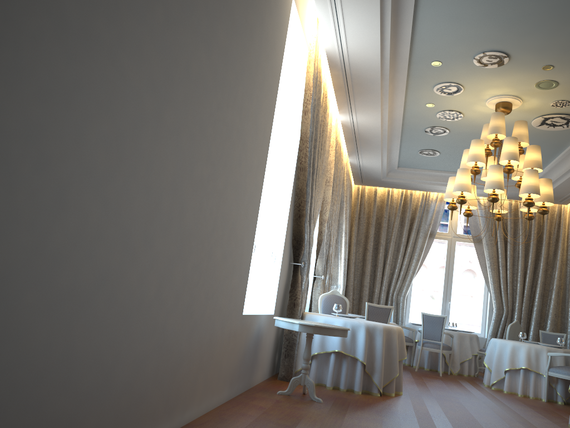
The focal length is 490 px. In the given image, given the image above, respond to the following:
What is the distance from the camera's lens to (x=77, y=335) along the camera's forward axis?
2121mm

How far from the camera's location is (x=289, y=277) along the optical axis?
21.6 feet

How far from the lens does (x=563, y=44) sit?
226 inches

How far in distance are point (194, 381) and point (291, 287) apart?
297cm

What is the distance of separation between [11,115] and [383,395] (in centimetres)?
546

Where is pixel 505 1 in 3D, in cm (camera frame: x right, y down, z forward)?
(230, -221, 515)

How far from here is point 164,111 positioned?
2.67 meters

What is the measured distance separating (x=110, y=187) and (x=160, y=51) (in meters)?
0.80

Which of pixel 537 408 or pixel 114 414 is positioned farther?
pixel 537 408

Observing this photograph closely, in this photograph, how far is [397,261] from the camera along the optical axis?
11.9 metres

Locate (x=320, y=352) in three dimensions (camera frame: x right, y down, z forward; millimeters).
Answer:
(428, 1673, 5970)

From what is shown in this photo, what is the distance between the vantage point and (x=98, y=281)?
7.31 ft

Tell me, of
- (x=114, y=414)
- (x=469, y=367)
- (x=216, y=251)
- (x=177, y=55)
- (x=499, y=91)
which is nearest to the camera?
(x=114, y=414)

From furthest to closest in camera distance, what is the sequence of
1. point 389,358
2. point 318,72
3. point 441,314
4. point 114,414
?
point 441,314, point 318,72, point 389,358, point 114,414

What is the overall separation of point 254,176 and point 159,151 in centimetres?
185

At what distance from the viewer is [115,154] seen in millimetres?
2253

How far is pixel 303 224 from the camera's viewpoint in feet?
20.9

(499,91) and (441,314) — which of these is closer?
(499,91)

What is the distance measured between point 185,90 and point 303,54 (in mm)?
3772

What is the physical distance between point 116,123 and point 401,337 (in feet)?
16.8

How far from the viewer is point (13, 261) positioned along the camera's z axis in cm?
171

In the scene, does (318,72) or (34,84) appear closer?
(34,84)

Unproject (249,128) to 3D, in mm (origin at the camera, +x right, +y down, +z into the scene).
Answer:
(-299, -724, 4181)
